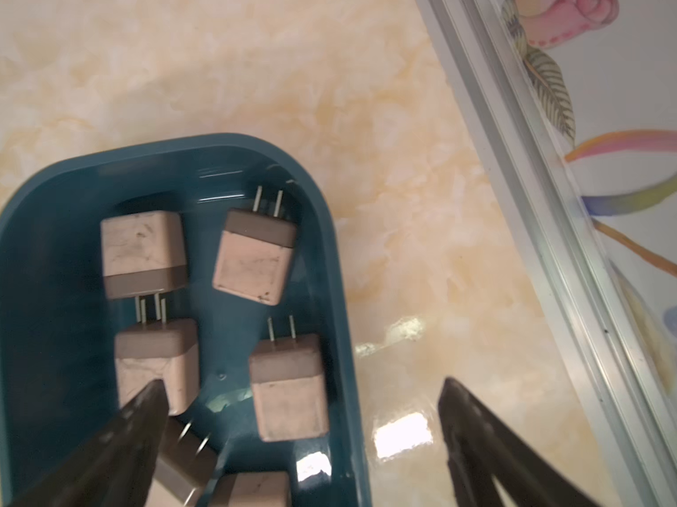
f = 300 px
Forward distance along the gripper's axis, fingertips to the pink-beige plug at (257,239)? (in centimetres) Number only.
9.0
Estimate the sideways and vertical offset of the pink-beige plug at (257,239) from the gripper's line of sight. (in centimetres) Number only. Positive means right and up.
[-2.9, 1.0]
